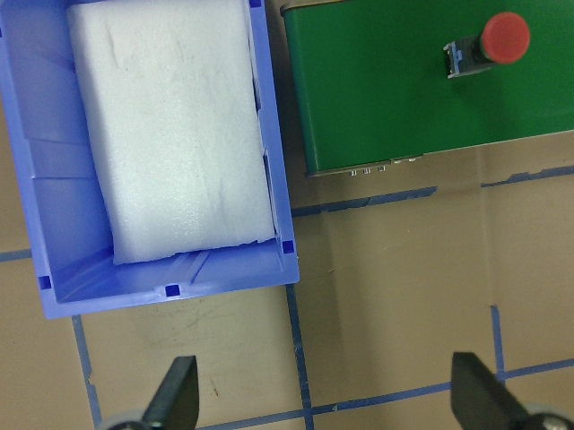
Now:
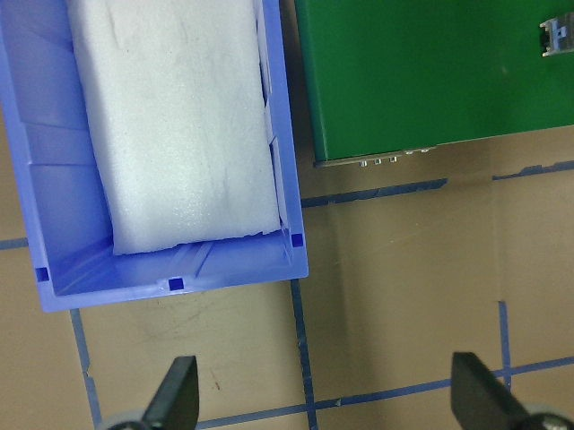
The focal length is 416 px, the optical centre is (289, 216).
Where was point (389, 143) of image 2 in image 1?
[377, 153]
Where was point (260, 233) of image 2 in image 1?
[255, 241]
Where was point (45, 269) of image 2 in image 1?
[47, 277]
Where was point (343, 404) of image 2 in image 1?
[339, 409]
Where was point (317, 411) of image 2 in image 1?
[315, 416]
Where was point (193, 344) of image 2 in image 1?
[192, 351]
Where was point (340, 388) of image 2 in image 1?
[336, 393]
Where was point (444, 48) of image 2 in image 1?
[428, 62]
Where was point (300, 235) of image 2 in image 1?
[290, 242]
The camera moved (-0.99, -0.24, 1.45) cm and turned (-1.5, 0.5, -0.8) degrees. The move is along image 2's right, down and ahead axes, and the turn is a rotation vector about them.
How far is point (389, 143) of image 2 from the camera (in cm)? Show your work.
Same point in image 1: (377, 153)
Lens distortion: small
Without the rotation = (377, 153) rotated by (1.5, -0.5, 0.8) degrees = (375, 143)
Disparity in x = 375 - 389 = -14 px
Pixels from centre = 375 - 289 = 86 px
Depth = (focal length · move right - pixels from centre · move ahead) / disparity = (416 · (-0.99) - 86 · 1.45) / (-14) = (-411.84 - 124.7) / (-14) = -536.54 / (-14) = 38.3 cm
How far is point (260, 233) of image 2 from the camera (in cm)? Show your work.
Same point in image 1: (255, 241)
Lens distortion: small
Without the rotation = (255, 241) rotated by (1.5, -0.5, 0.8) degrees = (251, 230)
Disparity in x = 251 - 260 = -9 px, too small to triangulate
Depth ≈ 43.5 cm
